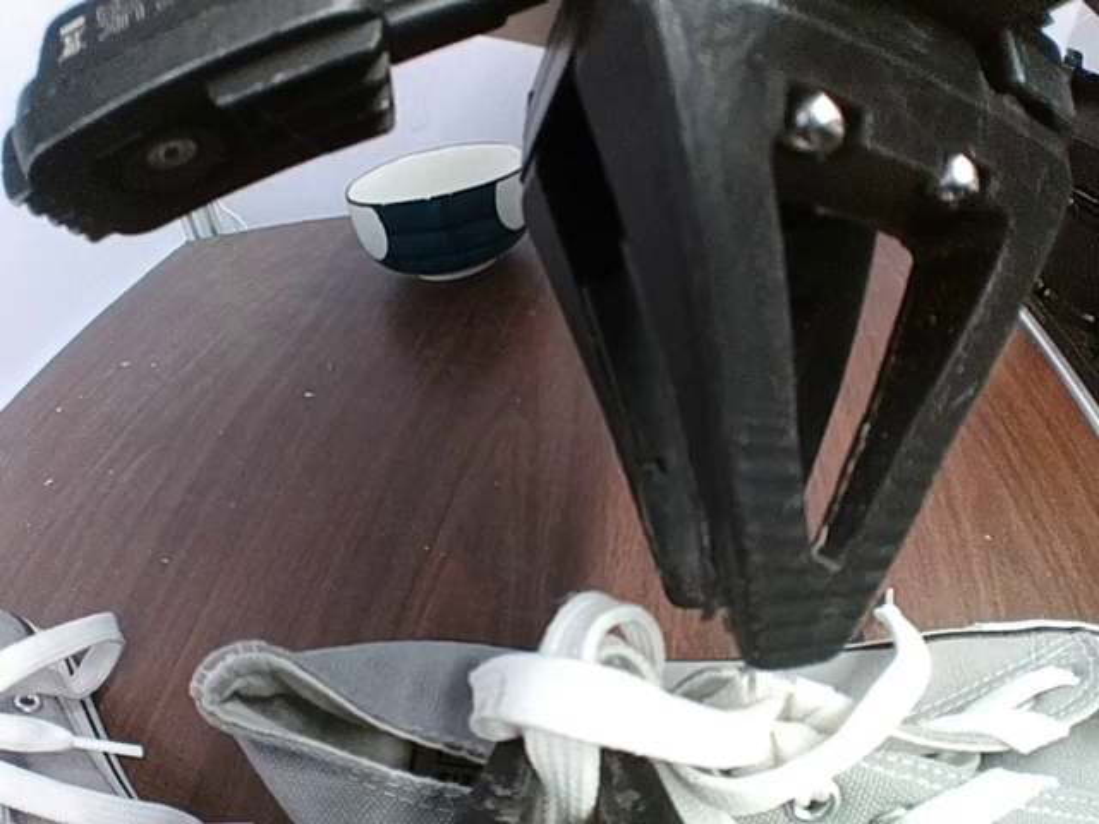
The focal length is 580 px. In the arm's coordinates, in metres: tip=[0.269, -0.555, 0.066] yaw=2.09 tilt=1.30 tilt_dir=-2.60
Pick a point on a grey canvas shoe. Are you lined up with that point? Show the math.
Grey canvas shoe: pixel (967, 725)
Going straight down, the gripper lands at: (570, 728)
Error right in the image ≈ 0.080 m
Error up in the image ≈ -0.009 m
Image right, in the arm's axes = (cos(yaw), sin(yaw)) = (cos(2.09), sin(2.09)) = (-0.496, 0.868)
Image up, in the arm's axes = (-sin(yaw), cos(yaw)) = (-0.868, -0.496)
Move = error right × image right + error up × image up = 0.080 × (-0.496, 0.868) + (-0.009) × (-0.868, -0.496) = (-0.032, 0.074) m
Target = tip + move = (0.269, -0.555) + (-0.032, 0.074) = (0.237, -0.481) m
Length of the move = √((-0.032)² + 0.074²) = 0.081 m
Lined up (within 0.02 m)? 0.081 ≥ 0.02, so no
